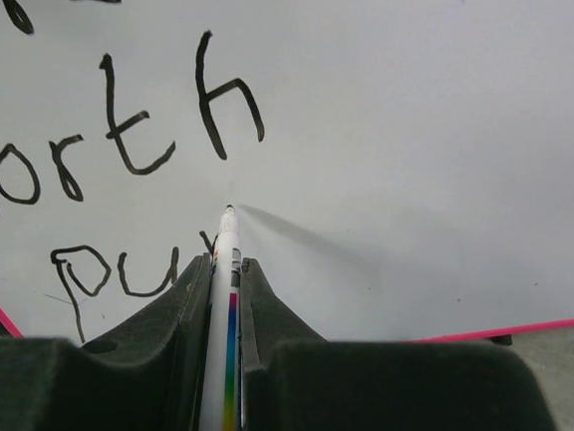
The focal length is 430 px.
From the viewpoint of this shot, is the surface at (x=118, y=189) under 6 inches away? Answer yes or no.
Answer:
No
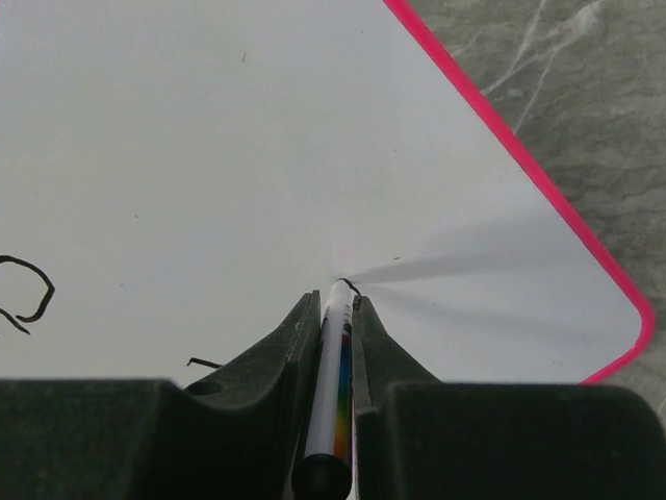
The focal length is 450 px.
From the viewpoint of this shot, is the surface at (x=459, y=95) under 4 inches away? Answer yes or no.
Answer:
No
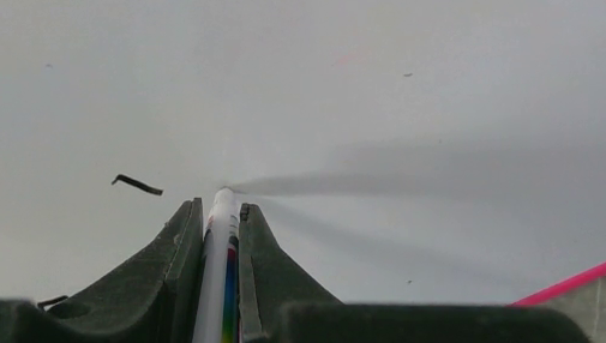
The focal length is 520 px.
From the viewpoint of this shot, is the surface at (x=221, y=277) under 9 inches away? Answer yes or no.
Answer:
Yes
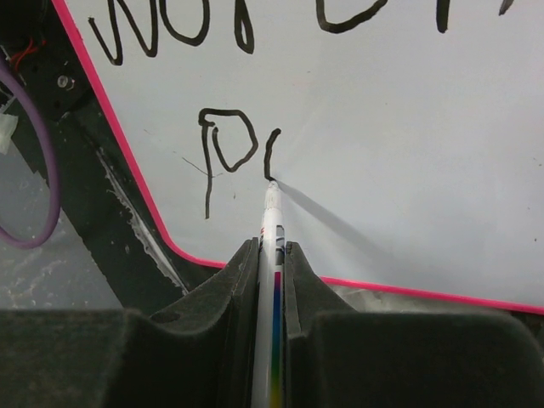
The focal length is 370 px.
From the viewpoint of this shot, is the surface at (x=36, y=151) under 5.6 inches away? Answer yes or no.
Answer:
No
